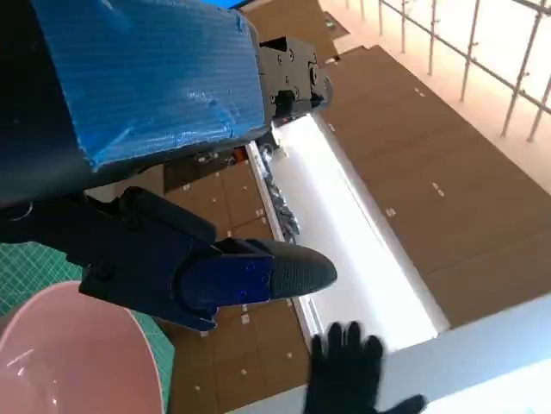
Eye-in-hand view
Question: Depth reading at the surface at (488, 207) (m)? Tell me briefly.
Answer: Somewhere near 1.93 meters.

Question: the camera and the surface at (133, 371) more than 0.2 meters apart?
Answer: yep

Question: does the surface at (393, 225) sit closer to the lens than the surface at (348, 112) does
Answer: yep

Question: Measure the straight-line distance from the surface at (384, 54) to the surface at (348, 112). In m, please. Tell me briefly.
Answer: That's roughly 0.91 meters.

